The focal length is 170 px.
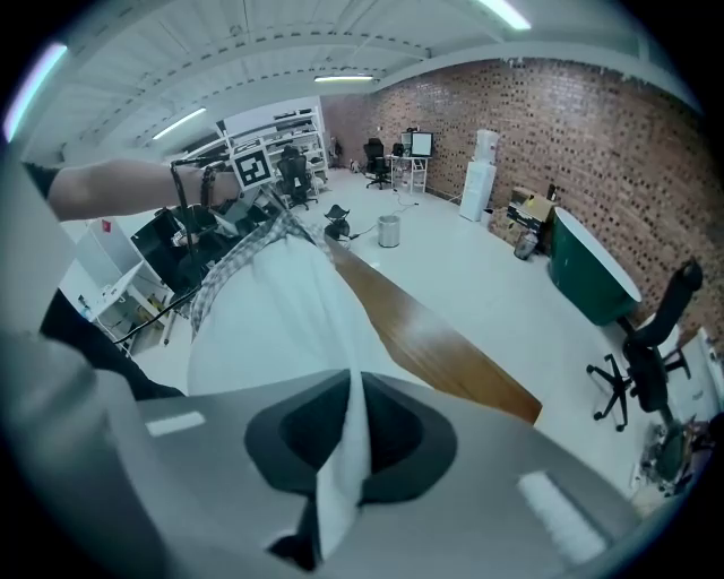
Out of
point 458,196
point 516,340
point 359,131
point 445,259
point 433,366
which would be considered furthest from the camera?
point 359,131

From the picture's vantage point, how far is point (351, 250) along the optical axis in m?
1.855

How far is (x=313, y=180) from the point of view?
10.424ft

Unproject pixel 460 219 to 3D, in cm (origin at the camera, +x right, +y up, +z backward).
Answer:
(142.1, 93.7, -217.8)

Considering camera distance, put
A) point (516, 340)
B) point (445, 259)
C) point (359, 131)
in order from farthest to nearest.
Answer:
point (359, 131) → point (445, 259) → point (516, 340)

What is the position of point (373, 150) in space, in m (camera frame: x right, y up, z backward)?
(0.263, 2.851, -3.103)

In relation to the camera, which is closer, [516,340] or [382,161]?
[516,340]

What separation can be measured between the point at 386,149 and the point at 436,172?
167.1 cm

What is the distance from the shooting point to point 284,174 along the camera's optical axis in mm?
2565

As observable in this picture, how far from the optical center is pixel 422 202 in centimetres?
267.8

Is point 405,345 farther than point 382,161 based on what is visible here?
No

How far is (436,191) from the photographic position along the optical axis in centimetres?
287.2

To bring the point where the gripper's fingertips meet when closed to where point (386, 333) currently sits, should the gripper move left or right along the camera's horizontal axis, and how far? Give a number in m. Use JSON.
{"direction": "right", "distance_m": 0.060}

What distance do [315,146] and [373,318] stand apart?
4.346 meters

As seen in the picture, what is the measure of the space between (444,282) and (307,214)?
2479 millimetres

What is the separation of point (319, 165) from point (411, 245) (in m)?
3.032

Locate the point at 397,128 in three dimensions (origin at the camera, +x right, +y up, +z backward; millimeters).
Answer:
(782, 3400, -2912)

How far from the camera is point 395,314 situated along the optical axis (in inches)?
15.48

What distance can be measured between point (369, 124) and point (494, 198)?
3.836 metres

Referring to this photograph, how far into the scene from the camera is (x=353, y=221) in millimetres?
2385

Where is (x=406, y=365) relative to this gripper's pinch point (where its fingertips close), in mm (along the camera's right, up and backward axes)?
(94, -101, -201)

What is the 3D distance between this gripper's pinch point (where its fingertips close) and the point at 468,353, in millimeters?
313

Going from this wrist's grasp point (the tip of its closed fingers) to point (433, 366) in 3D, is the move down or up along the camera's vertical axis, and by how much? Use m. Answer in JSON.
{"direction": "down", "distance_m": 0.103}

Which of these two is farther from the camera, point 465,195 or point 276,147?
point 276,147

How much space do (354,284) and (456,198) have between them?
303.0 centimetres

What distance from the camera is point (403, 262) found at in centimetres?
162.5

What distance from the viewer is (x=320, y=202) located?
3.127 meters
